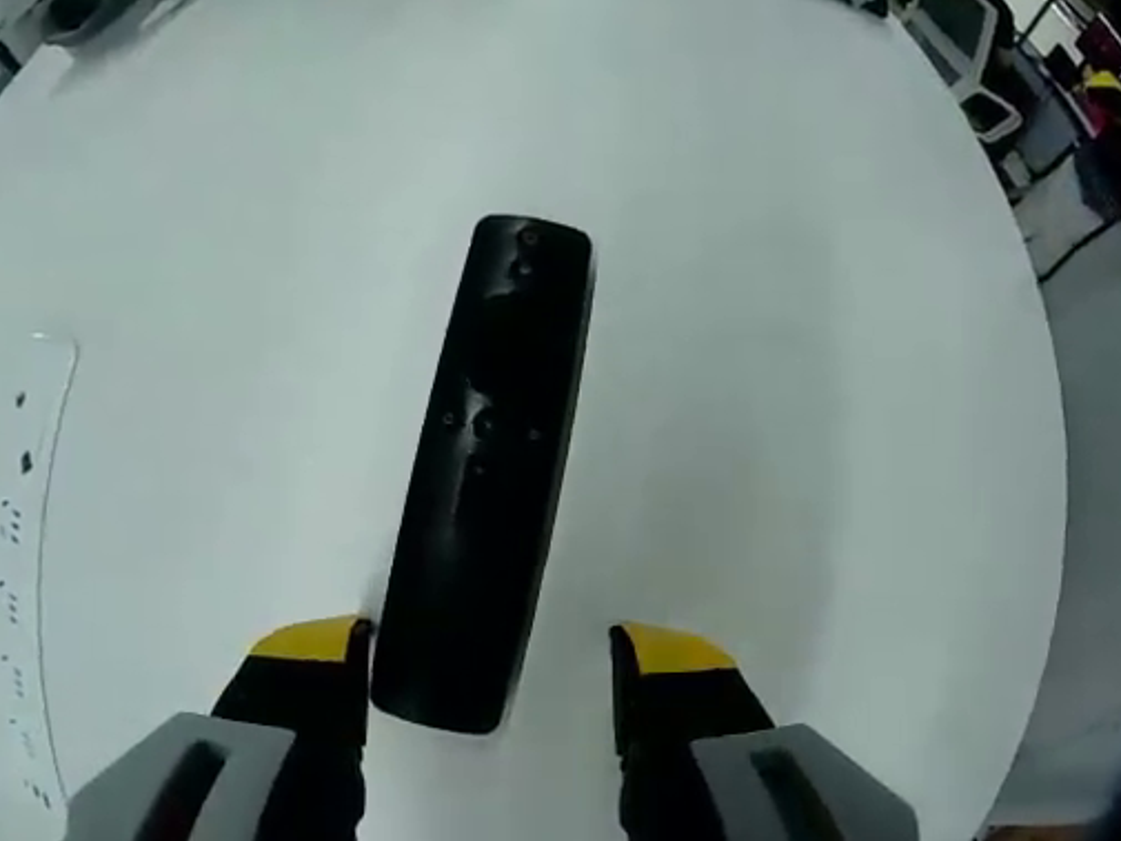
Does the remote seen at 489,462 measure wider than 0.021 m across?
yes

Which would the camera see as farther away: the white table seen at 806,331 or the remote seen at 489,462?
the white table

